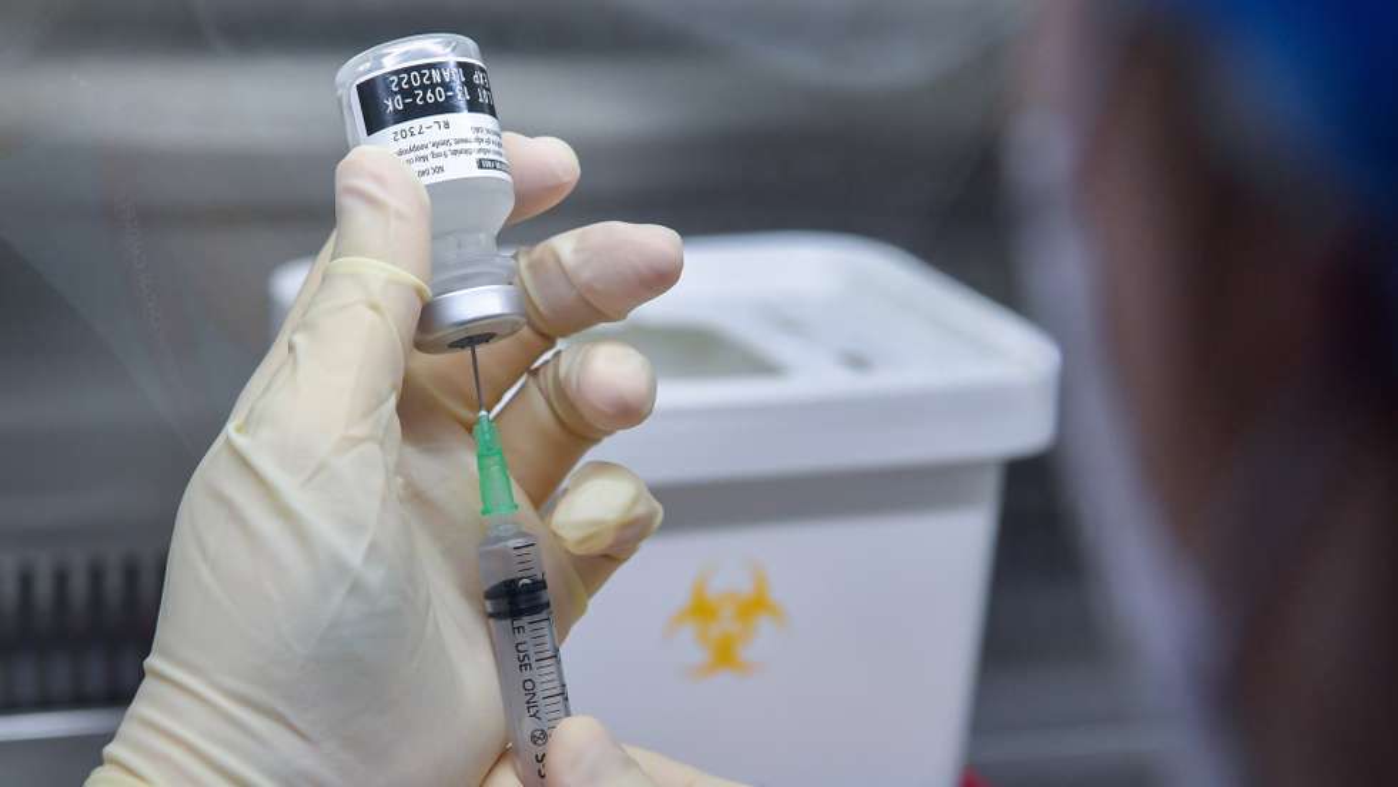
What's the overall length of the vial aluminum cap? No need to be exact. I make the vial aluminum cap about 13 millimeters.
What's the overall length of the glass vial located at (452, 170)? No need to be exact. I make the glass vial located at (452, 170) about 35 millimeters.
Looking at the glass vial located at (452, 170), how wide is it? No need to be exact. 17 millimeters, roughly.
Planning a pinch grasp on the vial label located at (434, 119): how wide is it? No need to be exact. Somewhere near 18 millimeters.
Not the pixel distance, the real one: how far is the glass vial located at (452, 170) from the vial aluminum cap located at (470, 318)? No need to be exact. Estimated: 16 millimeters.
